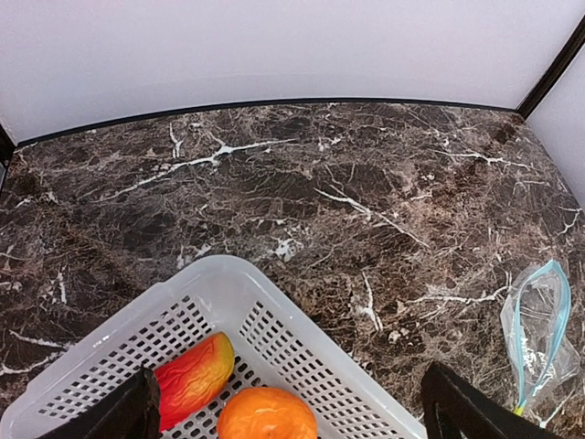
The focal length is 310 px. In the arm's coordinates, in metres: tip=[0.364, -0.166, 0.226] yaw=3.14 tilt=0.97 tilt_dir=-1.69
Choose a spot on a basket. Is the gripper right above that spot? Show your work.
Basket: pixel (220, 293)
Where the gripper would land: (258, 389)
Gap right in the picture: about -0.033 m
Gap up in the picture: about 0.074 m
Picture right, in the arm's axes = (cos(yaw), sin(yaw)) = (cos(3.14), sin(3.14)) = (-1.000, 0.002)
Picture up, in the arm's axes = (-sin(yaw), cos(yaw)) = (-0.002, -1.000)
Move = gap right * picture right + gap up * picture up = -0.033 * (-1.000, 0.002) + 0.074 * (-0.002, -1.000) = (0.033, -0.074) m
Target = tip + move = (0.364, -0.166) + (0.033, -0.074) = (0.397, -0.240) m
Length of the move = sqrt(0.033^2 + (-0.074)^2) = 0.081 m
Lined up (within 0.02 m)? 0.081 >= 0.02, so no
